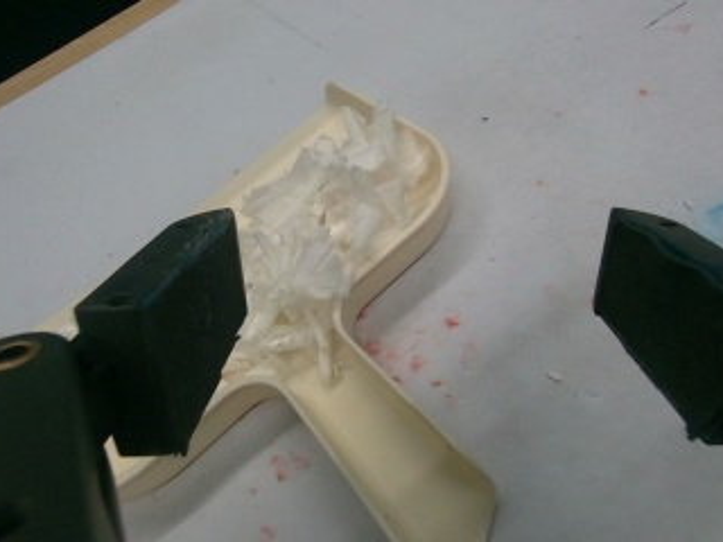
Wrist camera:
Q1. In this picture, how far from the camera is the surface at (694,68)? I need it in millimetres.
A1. ~188 mm.

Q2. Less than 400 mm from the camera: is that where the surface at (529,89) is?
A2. Yes.

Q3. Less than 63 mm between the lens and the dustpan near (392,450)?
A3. No.

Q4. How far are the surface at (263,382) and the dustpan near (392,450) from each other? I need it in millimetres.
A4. ~43 mm.

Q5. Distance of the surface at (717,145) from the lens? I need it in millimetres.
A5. ~165 mm.

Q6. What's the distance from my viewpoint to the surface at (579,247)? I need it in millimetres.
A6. ~161 mm.

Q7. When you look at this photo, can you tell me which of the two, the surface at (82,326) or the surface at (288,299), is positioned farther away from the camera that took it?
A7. The surface at (288,299).

